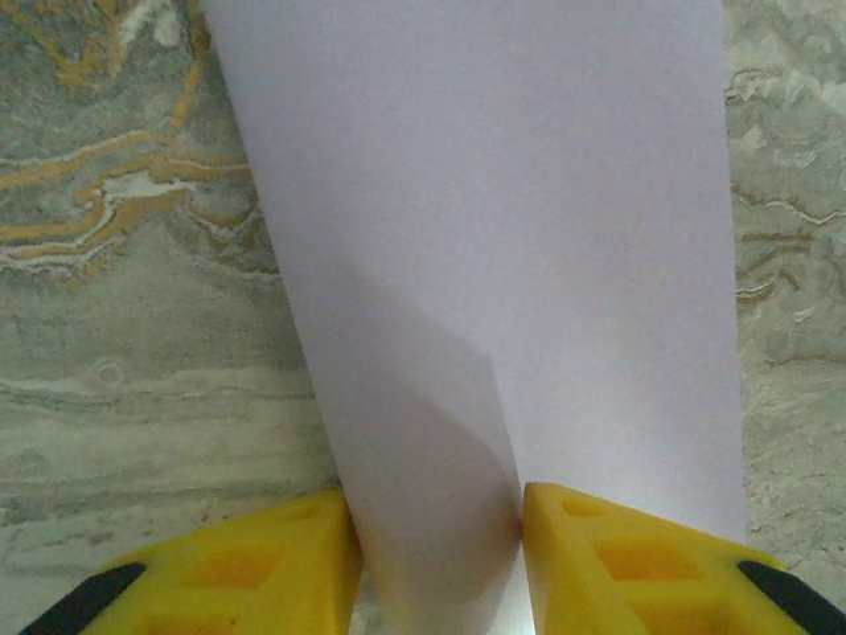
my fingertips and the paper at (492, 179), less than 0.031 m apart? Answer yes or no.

no

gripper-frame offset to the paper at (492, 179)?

right 0.009 m, up 0.055 m, forward 0.023 m

